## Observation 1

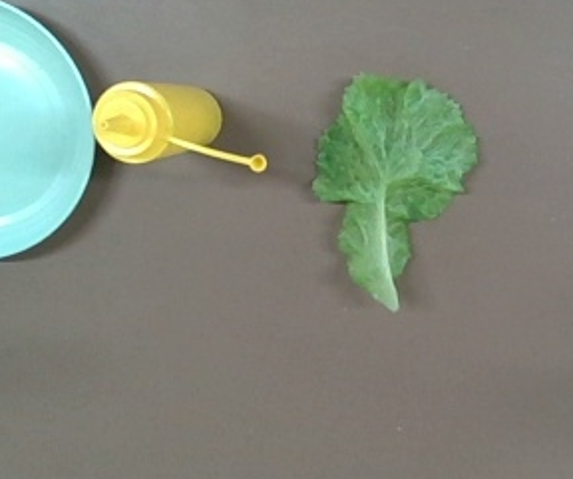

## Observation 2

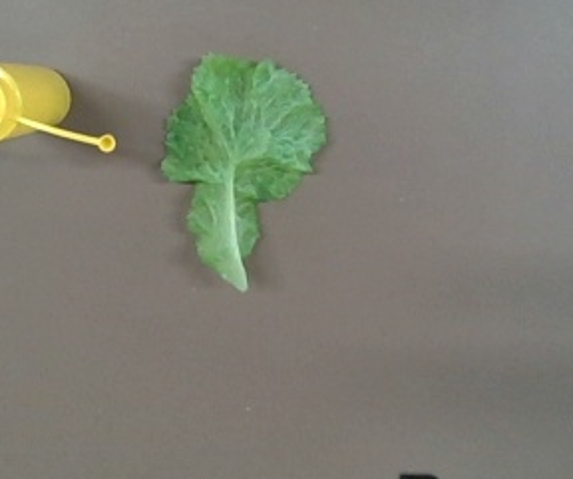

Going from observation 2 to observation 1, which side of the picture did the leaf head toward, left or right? right
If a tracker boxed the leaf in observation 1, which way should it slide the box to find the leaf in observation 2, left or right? left
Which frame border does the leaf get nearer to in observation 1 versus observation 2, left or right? right
